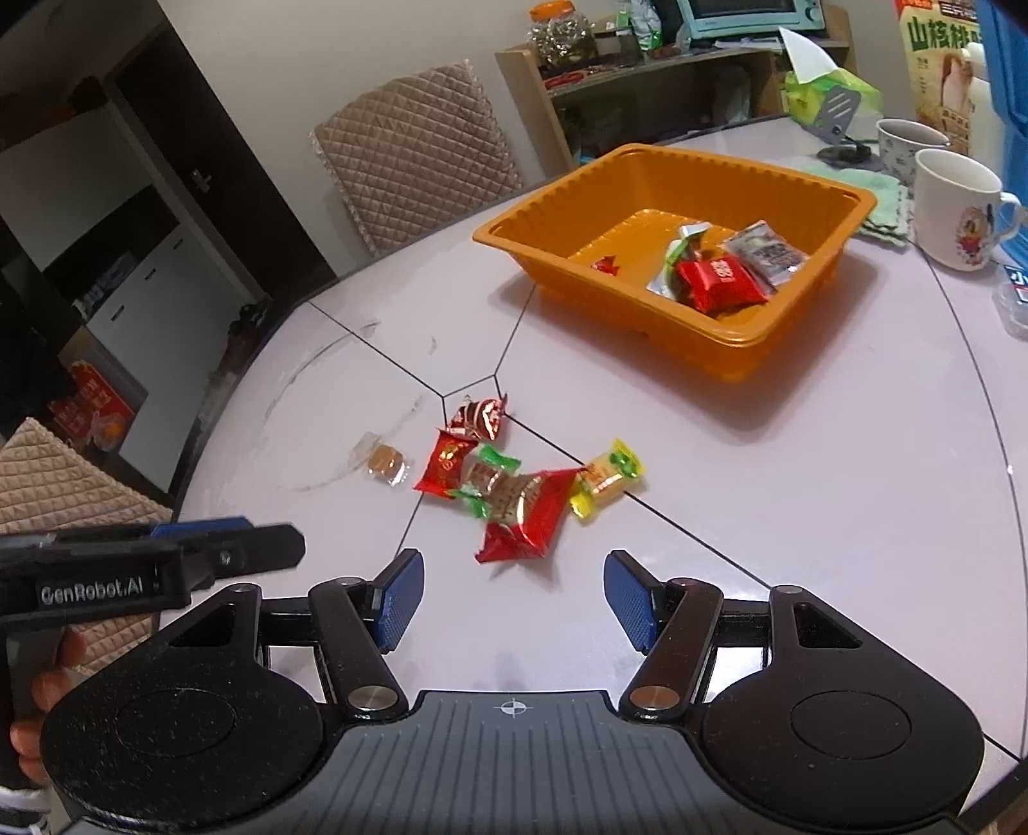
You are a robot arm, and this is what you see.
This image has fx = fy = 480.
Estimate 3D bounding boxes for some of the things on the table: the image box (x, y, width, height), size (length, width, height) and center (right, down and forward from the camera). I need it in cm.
1. yellow candy packet: [569, 439, 76, 81]; [4.6, 2.5, 1.5]; [5.1, 3.7, 26.7] cm

